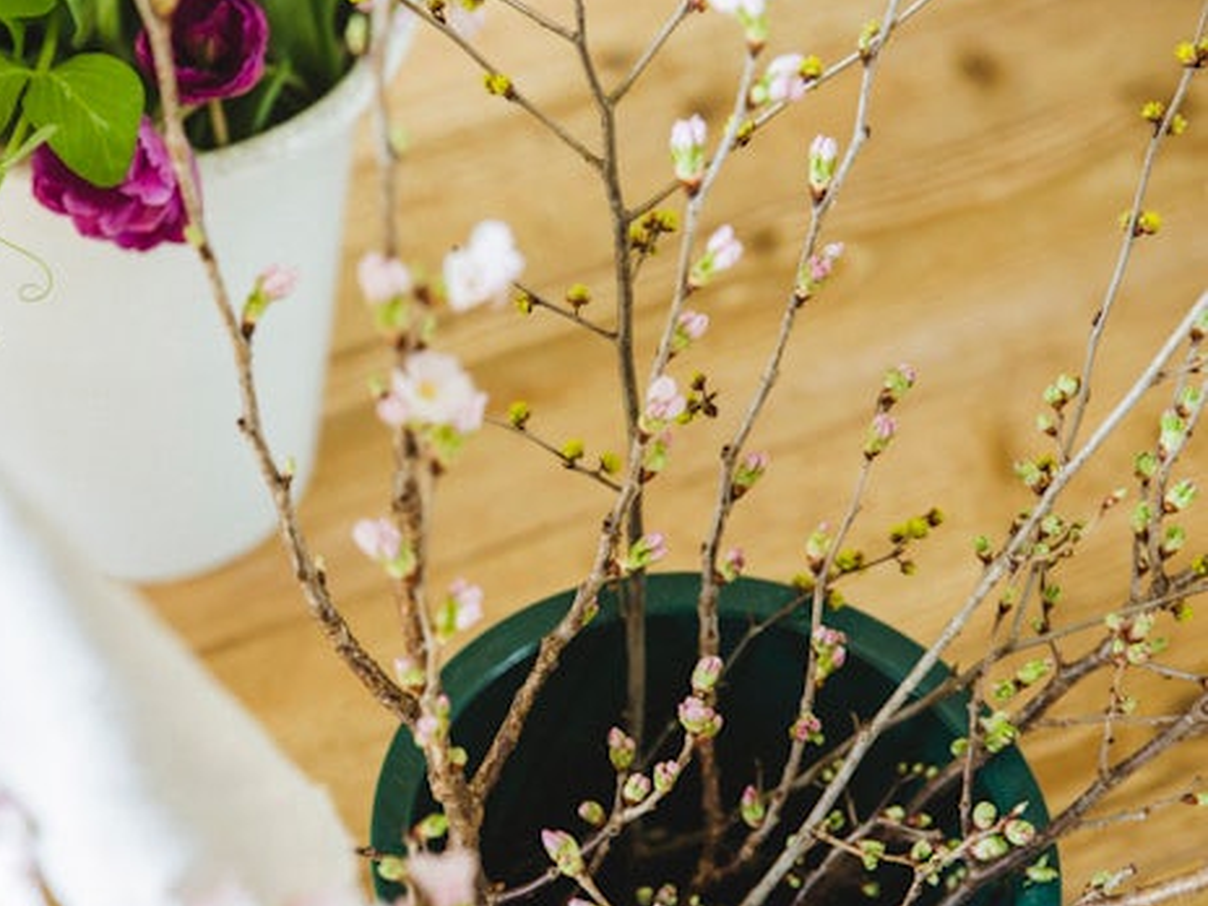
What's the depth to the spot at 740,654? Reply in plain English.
Depth: 105.3 centimeters.
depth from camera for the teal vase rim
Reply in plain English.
About 102.2 centimeters from the camera.
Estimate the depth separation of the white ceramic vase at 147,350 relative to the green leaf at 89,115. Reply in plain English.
About 16.5 centimeters further away.
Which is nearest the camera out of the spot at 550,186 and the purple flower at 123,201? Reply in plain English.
The purple flower at 123,201, it seems.
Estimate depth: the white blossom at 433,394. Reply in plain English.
It's 73.7 centimeters away.
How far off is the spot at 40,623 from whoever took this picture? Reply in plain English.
Roughly 75.7 centimeters from the viewpoint.
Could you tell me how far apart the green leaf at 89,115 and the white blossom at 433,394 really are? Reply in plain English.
39.6 centimeters
